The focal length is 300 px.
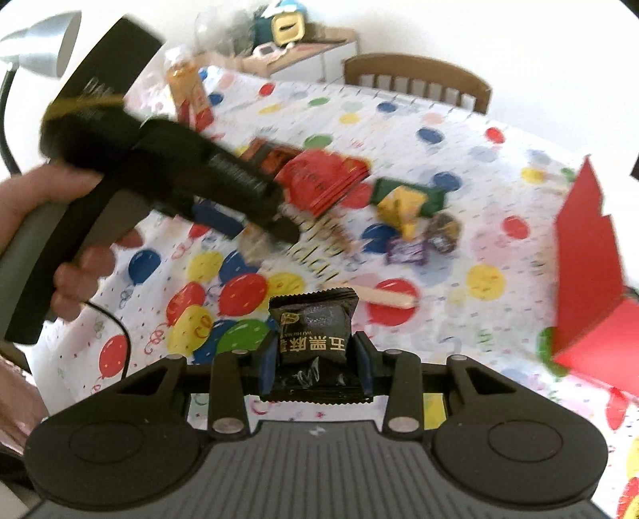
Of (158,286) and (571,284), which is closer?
(571,284)

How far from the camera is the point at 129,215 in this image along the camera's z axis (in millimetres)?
135

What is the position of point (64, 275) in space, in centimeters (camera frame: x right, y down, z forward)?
(-12.8, 0.4, 11.1)

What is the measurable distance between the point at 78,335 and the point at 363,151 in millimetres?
438

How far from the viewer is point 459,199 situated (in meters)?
0.320

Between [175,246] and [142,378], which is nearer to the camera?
[142,378]

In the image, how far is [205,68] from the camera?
609 millimetres

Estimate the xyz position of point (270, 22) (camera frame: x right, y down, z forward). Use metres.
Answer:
(-0.158, -0.840, 0.762)

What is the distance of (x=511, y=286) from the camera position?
24.1 cm

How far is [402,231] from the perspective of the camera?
0.282m

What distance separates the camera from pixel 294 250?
295 mm

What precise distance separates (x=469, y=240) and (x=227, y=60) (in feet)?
2.395

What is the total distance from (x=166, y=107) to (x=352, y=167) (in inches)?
17.28

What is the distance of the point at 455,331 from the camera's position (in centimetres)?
22.4

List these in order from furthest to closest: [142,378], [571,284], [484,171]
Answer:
[484,171]
[571,284]
[142,378]

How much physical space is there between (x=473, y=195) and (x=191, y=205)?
1.022 feet

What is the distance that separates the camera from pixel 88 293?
0.127 m

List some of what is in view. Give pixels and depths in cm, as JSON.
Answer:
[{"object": "wooden stick", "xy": [383, 298], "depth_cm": 24.7}]
